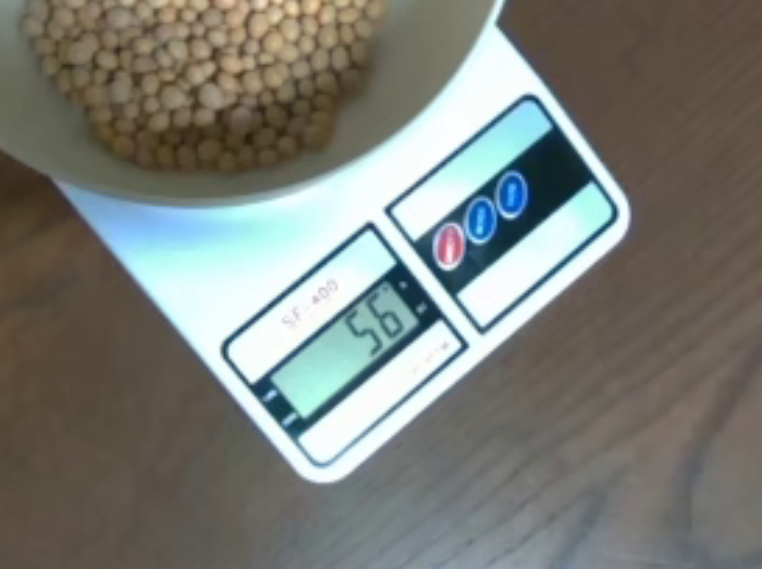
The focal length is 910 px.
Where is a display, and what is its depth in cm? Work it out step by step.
Pixel: (375, 324)
Endpoints: (285, 398), (404, 301)
Size in the image = sqrt((404 - 285)^2 + (398 - 301)^2) = 154 px
Physical size ≈ 5.2 cm
Depth = focal length * physical size / size in the image = 910 * 5.2 / 154 = 30.7 cm
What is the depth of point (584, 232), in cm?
32.1
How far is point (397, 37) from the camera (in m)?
0.283
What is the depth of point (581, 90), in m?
0.339
